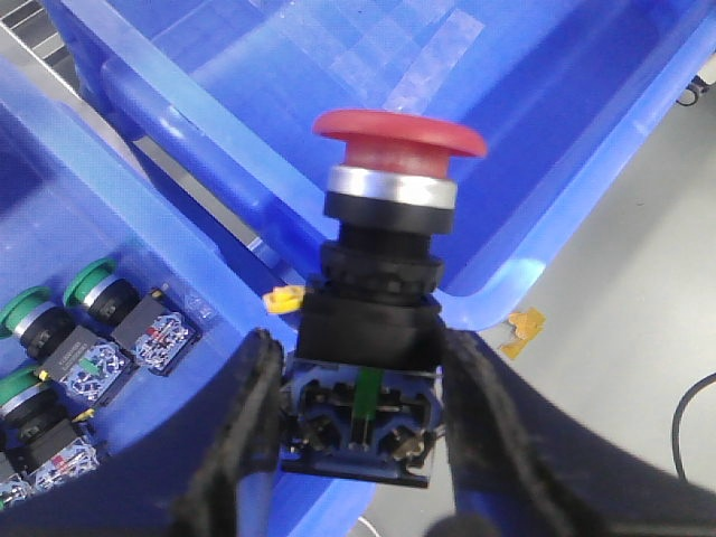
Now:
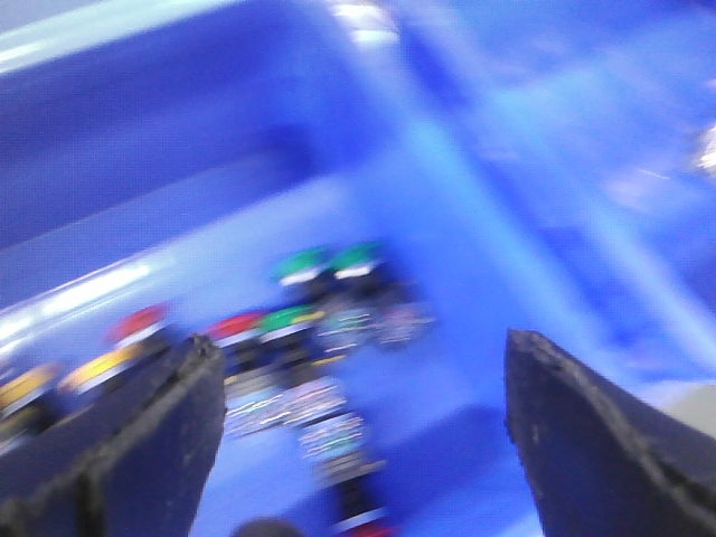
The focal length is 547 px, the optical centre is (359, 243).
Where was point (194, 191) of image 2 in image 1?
out of view
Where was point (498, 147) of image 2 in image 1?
[163, 123]
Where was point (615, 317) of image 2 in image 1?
hidden
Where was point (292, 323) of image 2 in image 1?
[16, 393]
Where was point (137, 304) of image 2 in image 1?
out of view
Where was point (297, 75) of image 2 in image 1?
out of view
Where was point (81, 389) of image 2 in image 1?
out of view
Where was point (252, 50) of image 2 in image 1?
out of view
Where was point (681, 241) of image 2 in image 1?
hidden
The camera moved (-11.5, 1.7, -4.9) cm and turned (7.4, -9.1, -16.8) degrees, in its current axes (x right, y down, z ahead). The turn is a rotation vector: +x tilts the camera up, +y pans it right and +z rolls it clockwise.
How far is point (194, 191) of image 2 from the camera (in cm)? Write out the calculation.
Match in image 1: out of view, so can't triangulate
Depth by eye ≈ 43.8 cm
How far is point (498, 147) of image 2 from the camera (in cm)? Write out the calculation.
Match in image 1: (163, 123)
Lens distortion: small
With the camera's turn undone = (163, 123) rotated by (-7.4, 9.1, 16.8) degrees = (289, 162)
Shift in x = 289 − 498 = -209 px
Pixels from centre = 289 − 359 = -70 px
Depth = (focal length × move right − pixels from centre × move ahead) ÷ shift = (547 × (-11.5) − (-70) × (-4.9)) ÷ (-209) = (-6290.5 − 343) ÷ (-209) = -6633.5 ÷ (-209) = 31.7 cm
